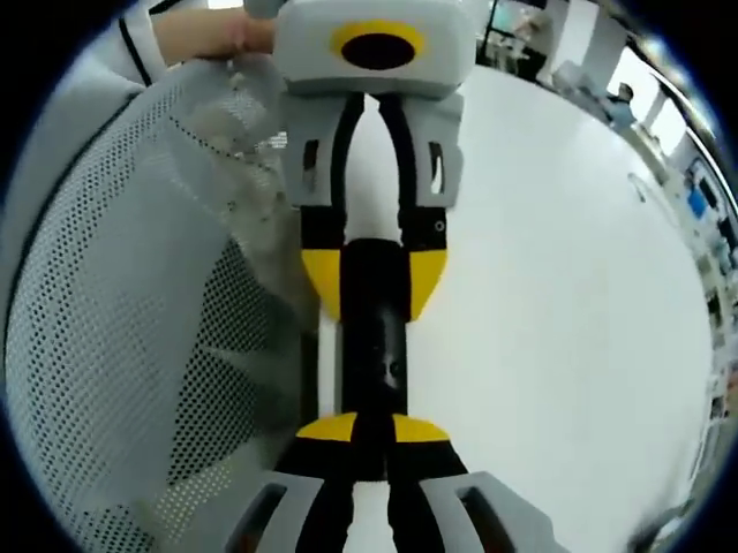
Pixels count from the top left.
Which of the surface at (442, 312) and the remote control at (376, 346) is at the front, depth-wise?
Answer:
The remote control at (376, 346).
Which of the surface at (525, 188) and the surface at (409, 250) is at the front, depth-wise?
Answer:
The surface at (409, 250).
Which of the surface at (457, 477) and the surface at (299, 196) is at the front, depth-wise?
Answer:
The surface at (457, 477).
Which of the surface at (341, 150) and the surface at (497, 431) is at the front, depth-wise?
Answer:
The surface at (341, 150).
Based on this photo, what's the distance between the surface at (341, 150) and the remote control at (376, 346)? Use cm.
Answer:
10.9cm.
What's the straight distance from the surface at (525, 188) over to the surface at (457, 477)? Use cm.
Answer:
26.5cm.
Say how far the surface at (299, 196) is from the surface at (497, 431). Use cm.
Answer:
18.7cm.
